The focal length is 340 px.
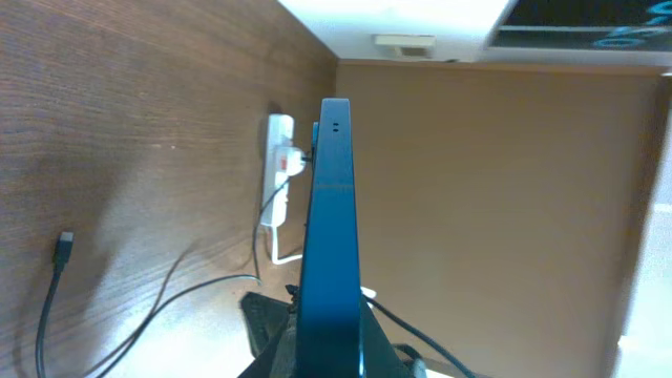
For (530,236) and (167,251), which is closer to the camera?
(167,251)

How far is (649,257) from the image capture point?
775 millimetres

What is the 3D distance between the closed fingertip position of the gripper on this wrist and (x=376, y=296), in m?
0.945

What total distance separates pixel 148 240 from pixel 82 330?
0.330ft

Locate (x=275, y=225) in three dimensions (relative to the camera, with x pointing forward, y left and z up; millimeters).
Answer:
(643, 115, -67)

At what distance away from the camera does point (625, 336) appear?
0.797 metres

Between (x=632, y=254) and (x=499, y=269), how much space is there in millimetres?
292

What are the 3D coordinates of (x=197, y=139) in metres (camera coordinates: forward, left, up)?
(0.431, 0.176, 0.064)

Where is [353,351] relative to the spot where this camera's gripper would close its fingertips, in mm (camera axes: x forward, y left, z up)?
(-30, -4, 3)

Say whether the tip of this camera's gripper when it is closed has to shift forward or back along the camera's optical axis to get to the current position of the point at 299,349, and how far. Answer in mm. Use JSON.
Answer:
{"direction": "back", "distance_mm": 31}

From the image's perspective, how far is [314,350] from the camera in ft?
0.212

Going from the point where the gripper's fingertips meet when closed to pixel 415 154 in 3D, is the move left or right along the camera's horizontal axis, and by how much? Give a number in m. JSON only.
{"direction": "right", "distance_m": 0.214}

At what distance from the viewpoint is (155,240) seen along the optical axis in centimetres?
38.5

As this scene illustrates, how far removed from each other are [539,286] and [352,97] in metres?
0.703

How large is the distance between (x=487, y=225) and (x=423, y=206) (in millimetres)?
169

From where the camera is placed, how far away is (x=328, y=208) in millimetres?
93

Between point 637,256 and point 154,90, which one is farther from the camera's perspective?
point 637,256

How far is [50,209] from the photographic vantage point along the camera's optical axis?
0.888ft

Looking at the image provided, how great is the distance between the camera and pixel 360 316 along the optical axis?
7.3 centimetres

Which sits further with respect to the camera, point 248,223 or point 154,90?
point 248,223

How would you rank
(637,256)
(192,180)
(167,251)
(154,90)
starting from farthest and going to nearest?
(637,256) → (192,180) → (167,251) → (154,90)

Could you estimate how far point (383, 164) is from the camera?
956 millimetres

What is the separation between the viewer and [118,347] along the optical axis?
1.159ft

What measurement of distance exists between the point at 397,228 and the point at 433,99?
363mm

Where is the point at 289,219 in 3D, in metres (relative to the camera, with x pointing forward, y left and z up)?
(0.768, 0.107, -0.068)

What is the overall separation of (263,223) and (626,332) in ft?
2.885

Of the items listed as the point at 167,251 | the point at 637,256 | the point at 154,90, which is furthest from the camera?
the point at 637,256
